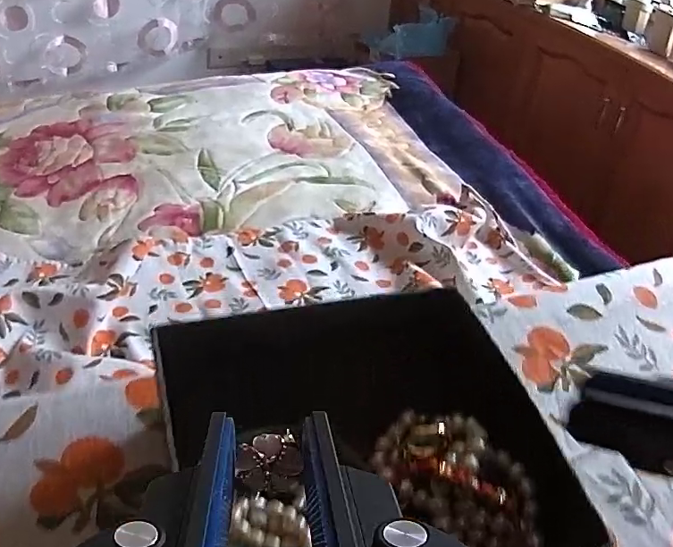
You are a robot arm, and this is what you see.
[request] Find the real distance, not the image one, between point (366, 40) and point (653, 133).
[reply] That's roughly 107.2 centimetres.
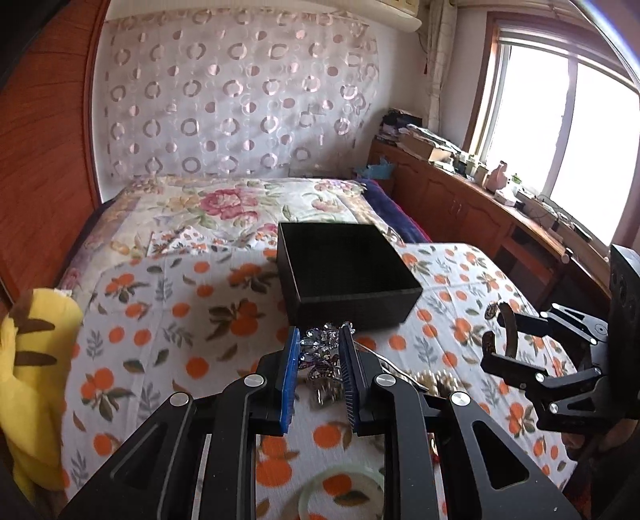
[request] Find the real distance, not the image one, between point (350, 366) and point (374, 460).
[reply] That's roughly 13.3 centimetres.
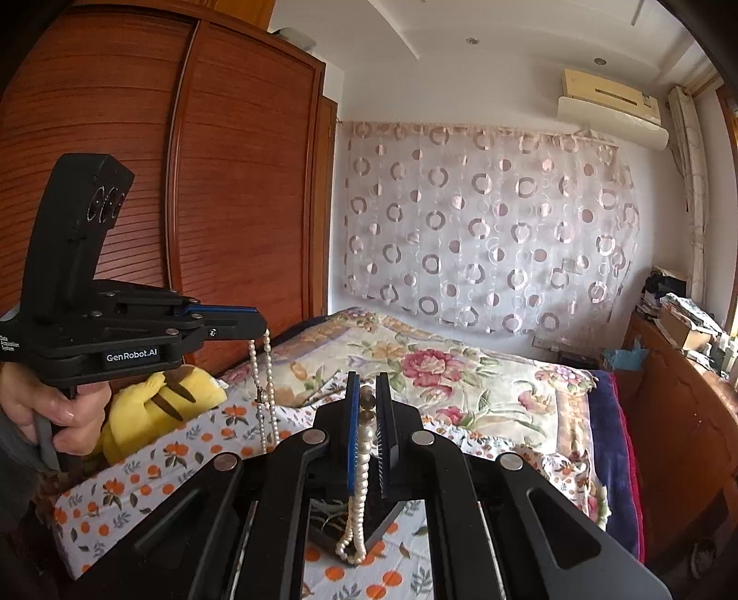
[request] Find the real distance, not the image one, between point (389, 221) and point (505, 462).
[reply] That's roughly 216.4 centimetres.
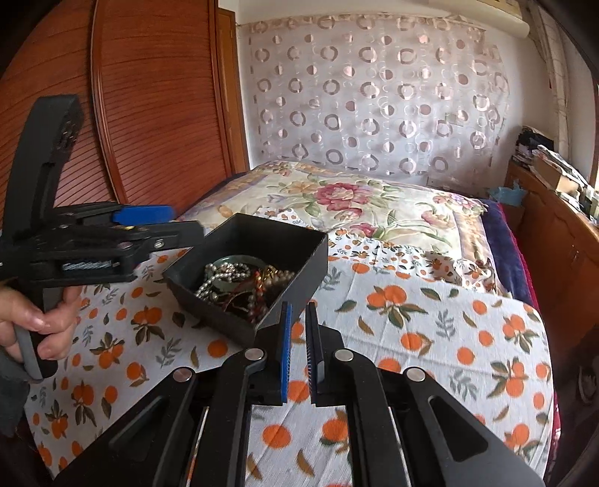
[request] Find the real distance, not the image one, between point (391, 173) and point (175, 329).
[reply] That's roughly 200.2 centimetres.
